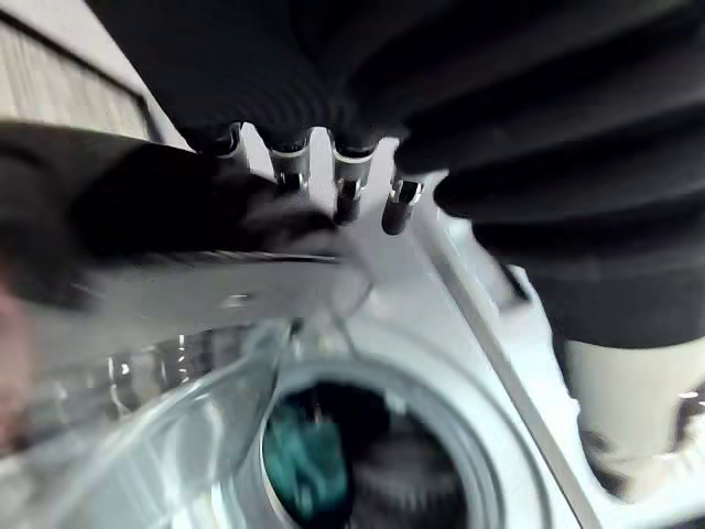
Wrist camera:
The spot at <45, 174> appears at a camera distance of 15.5 cm.
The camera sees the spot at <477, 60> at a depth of 5.3 cm.
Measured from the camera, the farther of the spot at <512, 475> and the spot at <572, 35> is the spot at <512, 475>.
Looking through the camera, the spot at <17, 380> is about 14.8 cm away.
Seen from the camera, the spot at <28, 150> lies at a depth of 15.1 cm.
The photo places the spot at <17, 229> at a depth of 14.8 cm.
